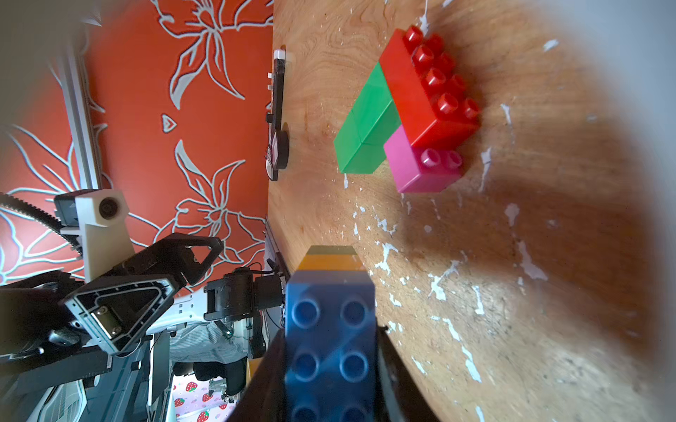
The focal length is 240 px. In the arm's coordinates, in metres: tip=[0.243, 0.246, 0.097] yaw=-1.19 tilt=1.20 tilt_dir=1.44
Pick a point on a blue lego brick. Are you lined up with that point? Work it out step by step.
Blue lego brick: pixel (329, 380)
Where the gripper would land if lowered vertically: (469, 310)
Error right in the picture ≈ 0.026 m (as if seen from straight overhead; perspective puts the point's pixel left of the landing spot)
Error up in the picture ≈ 0.005 m (as if seen from straight overhead; perspective puts the point's pixel below the landing spot)
Picture right, in the arm's axes = (cos(yaw), sin(yaw)) = (cos(-1.19), sin(-1.19)) = (0.372, -0.928)
Picture up, in the arm's axes = (-sin(yaw), cos(yaw)) = (0.928, 0.372)
Move = error right · picture right + error up · picture up = 0.026 · (0.372, -0.928) + 0.005 · (0.928, 0.372) = (0.014, -0.022) m
New position = tip + move = (0.243, 0.246) + (0.014, -0.022) = (0.257, 0.224) m
Length of the move = √(0.014² + (-0.022)²) = 0.026 m
Lined up (within 0.02 m)? 0.026 ≥ 0.02, so no
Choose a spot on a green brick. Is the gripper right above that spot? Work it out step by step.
Green brick: pixel (374, 110)
Where the gripper would land if lowered vertically: (469, 310)
Error right in the picture ≈ -0.045 m
Error up in the picture ≈ 0.111 m
Picture right, in the arm's axes = (cos(yaw), sin(yaw)) = (cos(-1.19), sin(-1.19)) = (0.372, -0.928)
Picture up, in the arm's axes = (-sin(yaw), cos(yaw)) = (0.928, 0.372)
Move = error right · picture right + error up · picture up = -0.045 · (0.372, -0.928) + 0.111 · (0.928, 0.372) = (0.086, 0.083) m
New position = tip + move = (0.243, 0.246) + (0.086, 0.083) = (0.329, 0.329) m
Length of the move = √(0.086² + 0.083²) = 0.120 m
Lined up (within 0.02 m)? 0.120 ≥ 0.02, so no
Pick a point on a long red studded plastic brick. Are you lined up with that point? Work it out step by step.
Long red studded plastic brick: pixel (440, 116)
Where the gripper would land if lowered vertically: (469, 310)
Error right in the picture ≈ 0.004 m
Error up in the picture ≈ 0.091 m
Picture right, in the arm's axes = (cos(yaw), sin(yaw)) = (cos(-1.19), sin(-1.19)) = (0.372, -0.928)
Picture up, in the arm's axes = (-sin(yaw), cos(yaw)) = (0.928, 0.372)
Move = error right · picture right + error up · picture up = 0.004 · (0.372, -0.928) + 0.091 · (0.928, 0.372) = (0.086, 0.030) m
New position = tip + move = (0.243, 0.246) + (0.086, 0.030) = (0.329, 0.276) m
Length of the move = √(0.086² + 0.030²) = 0.091 m
Lined up (within 0.02 m)? 0.091 ≥ 0.02, so no
